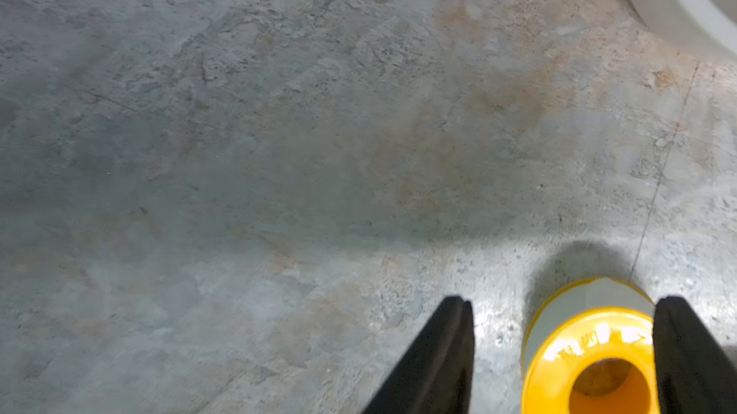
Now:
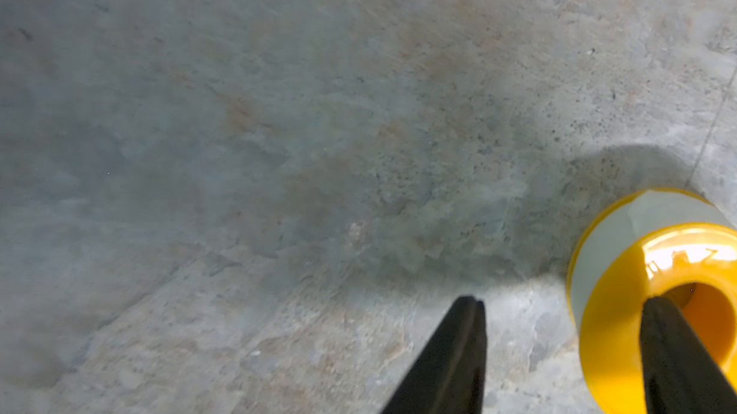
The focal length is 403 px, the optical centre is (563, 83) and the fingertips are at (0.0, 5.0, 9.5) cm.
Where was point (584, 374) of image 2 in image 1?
out of view
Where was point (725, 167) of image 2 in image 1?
[657, 269]
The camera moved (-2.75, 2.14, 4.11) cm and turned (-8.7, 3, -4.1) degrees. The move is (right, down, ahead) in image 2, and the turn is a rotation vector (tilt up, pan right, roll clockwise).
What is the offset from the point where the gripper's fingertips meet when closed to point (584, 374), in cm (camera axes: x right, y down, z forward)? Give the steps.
In image 1: out of view, so can't triangulate
Depth by eye ≈ 9.4 cm
Right of the camera ≈ 0.5 cm
Down from the camera ≈ 6.4 cm
Offset = (right, down, depth) − fingertips = (0.5, 6.4, 9.4) − (0.0, 5.0, 9.5) = (0.5, 1.4, -0.1) cm
Between the fingers? maybe
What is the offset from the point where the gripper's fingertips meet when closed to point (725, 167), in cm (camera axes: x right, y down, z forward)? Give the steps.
In image 1: (657, 269)
Lens distortion: small
With the camera's turn undone = (657, 269) rotated by (8.7, -3, 4.1) degrees = (620, 203)
Parallax in x = 620 − 725 = -105 px
Pixels from centre = 620 − 563 = 57 px
Depth = (focal length × move right − pixels from centre × move ahead) ÷ parallax = (403 × (-2.75) − 57 × 4.11) ÷ (-105) = (-1108.25 − 234.27) ÷ (-105) = -1342.52 ÷ (-105) = 12.8 cm
Right of the camera ≈ 5.1 cm
Down from the camera ≈ 2.5 cm
Offset = (right, down, depth) − fingertips = (5.1, 2.5, 12.8) − (0.0, 5.0, 9.5) = (5.1, -2.5, 3.3) cm
Between the fingers? no
